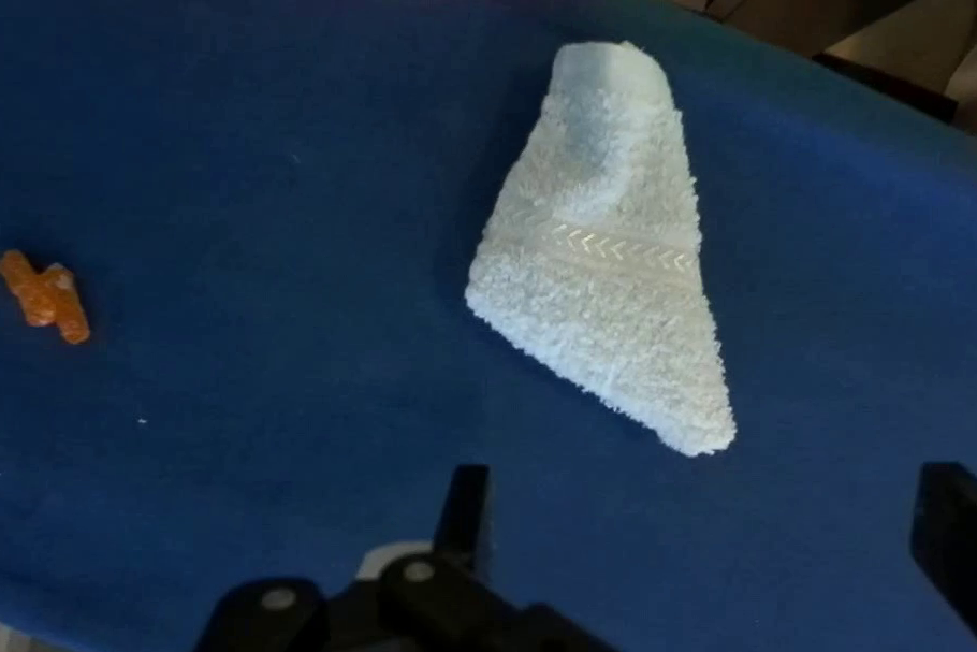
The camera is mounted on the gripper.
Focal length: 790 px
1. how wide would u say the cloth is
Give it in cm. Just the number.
9.5
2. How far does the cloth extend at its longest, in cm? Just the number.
13.4
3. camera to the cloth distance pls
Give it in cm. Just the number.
31.2
